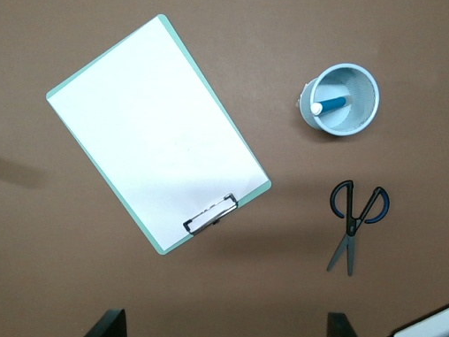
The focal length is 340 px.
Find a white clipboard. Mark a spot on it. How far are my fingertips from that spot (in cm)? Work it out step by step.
Where the fingertips would meet: pixel (229, 320), depth ≈ 16.4 cm
White clipboard: pixel (140, 108), depth ≈ 52.6 cm
Forward = object depth - fingertip depth = 52.6 - 16.4 = 36.2 cm
Right of the fingertips ≈ -16.1 cm
Down from the fingertips ≈ -19.5 cm
Total distance = √(forward² + right² + down²) = √(36.2² + (-16.1)² + (-19.5)²) = 44.2 cm
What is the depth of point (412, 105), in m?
0.53
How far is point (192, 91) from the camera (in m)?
0.52
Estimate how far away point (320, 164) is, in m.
0.55
